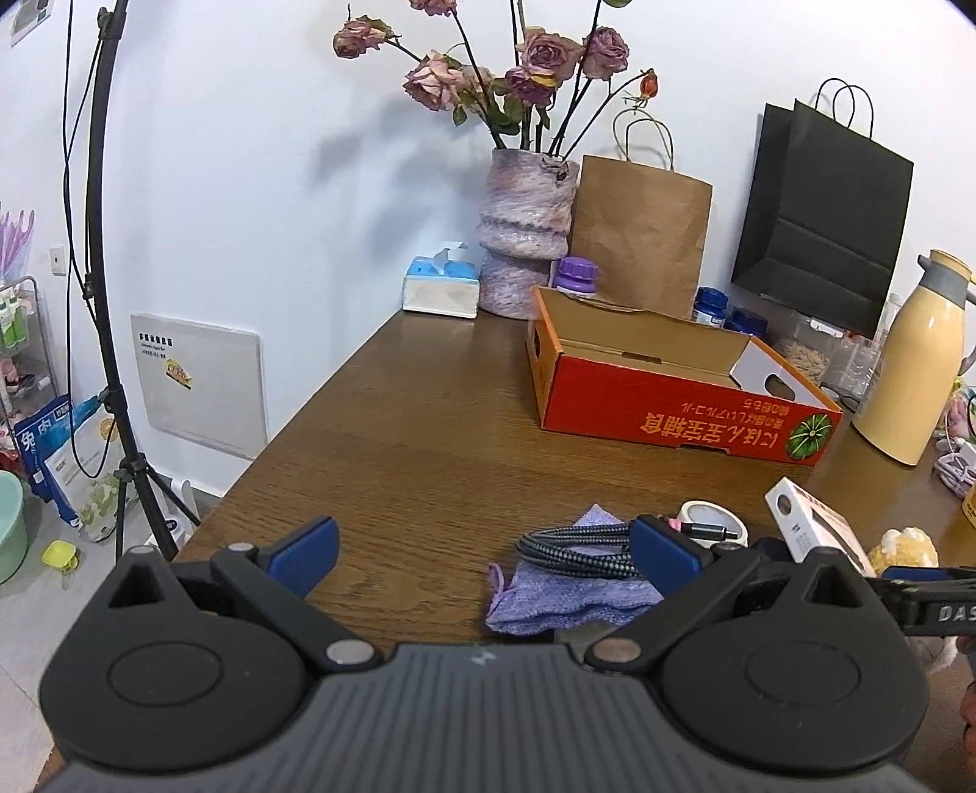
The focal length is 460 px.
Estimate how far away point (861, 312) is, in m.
0.536
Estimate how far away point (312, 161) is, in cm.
67.1
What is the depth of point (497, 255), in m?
0.615
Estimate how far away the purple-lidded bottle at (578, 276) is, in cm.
63.2
